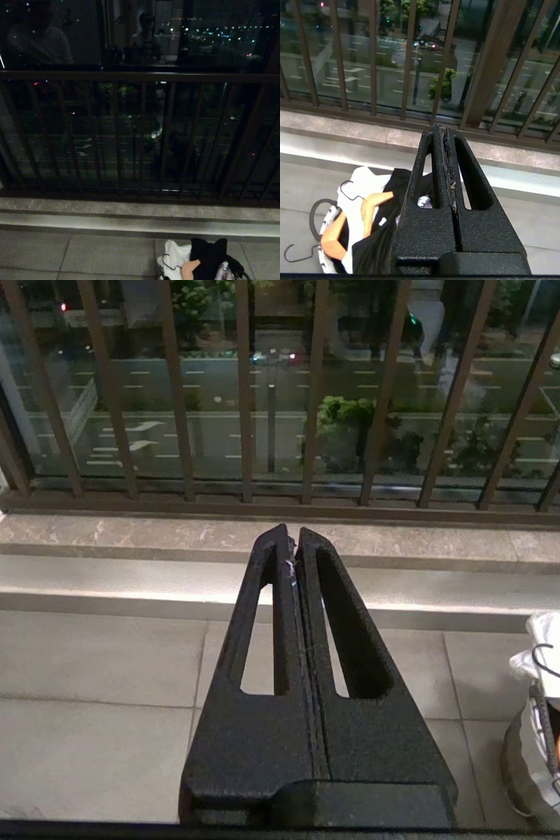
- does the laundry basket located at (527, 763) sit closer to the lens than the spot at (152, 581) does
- yep
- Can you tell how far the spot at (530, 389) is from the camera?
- approximately 92.0 centimetres
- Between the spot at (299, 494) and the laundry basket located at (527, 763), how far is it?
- approximately 65.0 centimetres
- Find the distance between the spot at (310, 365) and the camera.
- approximately 89.4 centimetres
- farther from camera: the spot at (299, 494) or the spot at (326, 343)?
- the spot at (299, 494)
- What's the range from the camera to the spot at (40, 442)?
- approximately 107.7 centimetres
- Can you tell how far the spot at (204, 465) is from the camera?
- approximately 107.7 centimetres
